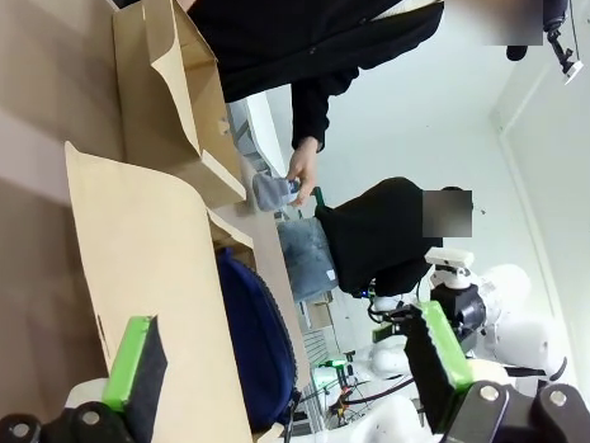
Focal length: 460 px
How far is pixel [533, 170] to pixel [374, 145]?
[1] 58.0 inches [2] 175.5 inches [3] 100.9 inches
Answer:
1
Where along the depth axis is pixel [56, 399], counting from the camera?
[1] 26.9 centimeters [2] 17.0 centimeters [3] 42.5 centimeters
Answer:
1
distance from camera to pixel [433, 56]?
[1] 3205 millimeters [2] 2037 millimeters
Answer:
1
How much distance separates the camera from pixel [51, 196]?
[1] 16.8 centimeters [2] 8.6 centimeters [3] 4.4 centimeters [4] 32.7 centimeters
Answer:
4
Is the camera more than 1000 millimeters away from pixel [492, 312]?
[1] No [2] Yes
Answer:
1
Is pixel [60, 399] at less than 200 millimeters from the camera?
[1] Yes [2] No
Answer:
2
